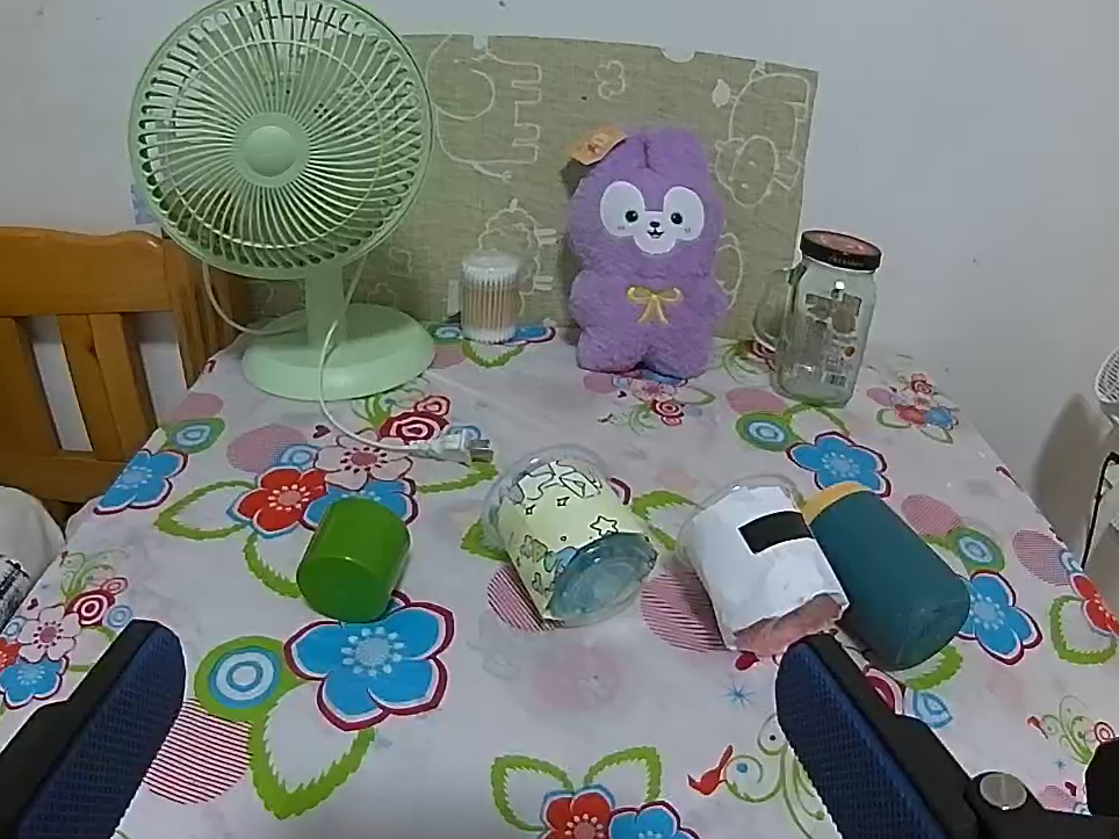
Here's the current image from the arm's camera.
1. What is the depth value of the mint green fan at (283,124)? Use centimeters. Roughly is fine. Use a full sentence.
Relative to the camera, the mint green fan at (283,124) sits at a depth of 43 cm.
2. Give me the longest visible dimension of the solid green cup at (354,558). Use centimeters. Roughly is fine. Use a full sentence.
The physical length of the solid green cup at (354,558) comes to roughly 7 cm.
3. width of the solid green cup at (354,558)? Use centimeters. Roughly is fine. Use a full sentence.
The solid green cup at (354,558) measures 5 cm across.
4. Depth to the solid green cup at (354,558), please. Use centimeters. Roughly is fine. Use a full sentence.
The solid green cup at (354,558) sits 35 cm from the camera.
